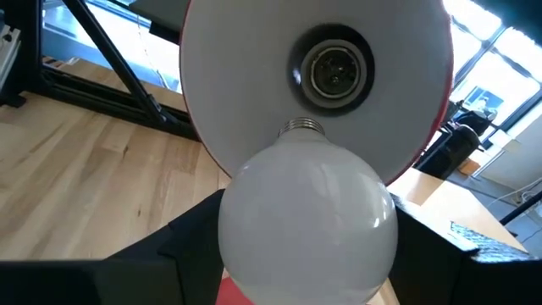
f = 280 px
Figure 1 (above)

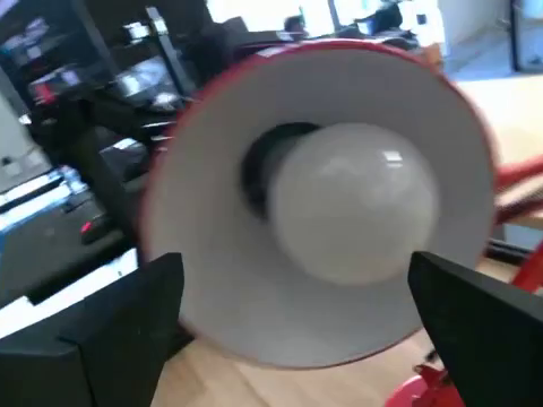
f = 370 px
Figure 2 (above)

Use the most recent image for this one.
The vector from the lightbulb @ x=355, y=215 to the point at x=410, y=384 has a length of 33 centimetres.
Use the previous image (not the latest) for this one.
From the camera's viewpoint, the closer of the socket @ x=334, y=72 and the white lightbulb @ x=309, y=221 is the white lightbulb.
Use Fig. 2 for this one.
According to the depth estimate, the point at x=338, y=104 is 14 centimetres from the camera.
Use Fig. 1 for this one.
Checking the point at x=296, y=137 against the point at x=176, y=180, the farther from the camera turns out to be the point at x=176, y=180.
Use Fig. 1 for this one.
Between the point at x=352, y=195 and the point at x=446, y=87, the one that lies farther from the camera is the point at x=446, y=87.
